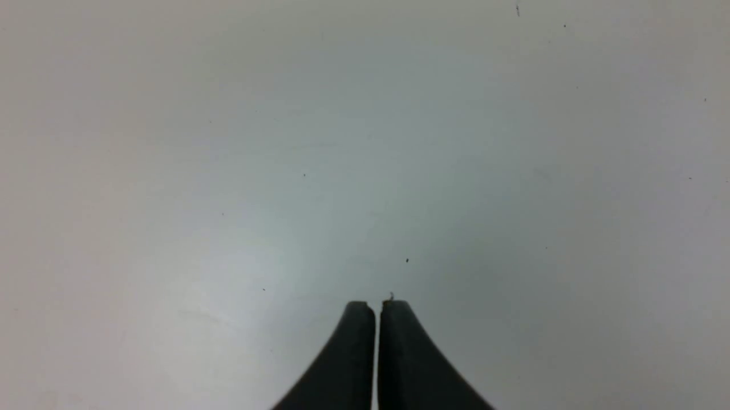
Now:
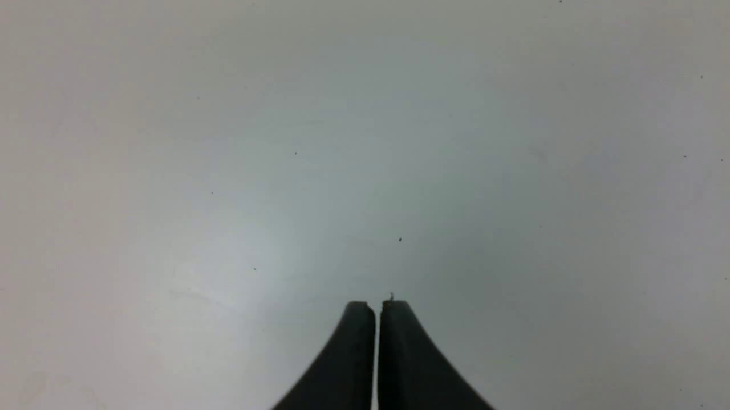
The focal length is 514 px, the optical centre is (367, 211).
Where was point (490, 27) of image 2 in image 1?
[495, 51]
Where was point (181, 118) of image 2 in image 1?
[193, 141]
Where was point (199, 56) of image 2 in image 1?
[210, 81]
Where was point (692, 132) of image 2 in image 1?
[695, 153]
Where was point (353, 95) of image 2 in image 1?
[361, 118]
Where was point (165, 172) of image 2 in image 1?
[176, 194]
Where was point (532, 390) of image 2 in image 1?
out of view
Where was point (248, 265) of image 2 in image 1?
[257, 285]
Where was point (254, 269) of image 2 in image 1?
[263, 289]
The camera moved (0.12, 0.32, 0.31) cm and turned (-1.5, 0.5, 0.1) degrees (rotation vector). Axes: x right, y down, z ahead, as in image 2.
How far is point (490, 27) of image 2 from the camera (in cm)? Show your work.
In image 1: (495, 51)
Lens distortion: small
Without the rotation = (495, 51) rotated by (1.5, -0.5, -0.1) degrees = (491, 36)
Shift in y = 36 - 27 = 9 px, too small to triangulate
Depth by eye ~ 22.9 cm
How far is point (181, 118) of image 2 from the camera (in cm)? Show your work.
In image 1: (193, 141)
Lens distortion: small
Without the rotation = (193, 141) rotated by (1.5, -0.5, -0.1) degrees = (187, 127)
Shift in y = 127 - 118 = 9 px, too small to triangulate
Depth by eye ~ 21.2 cm
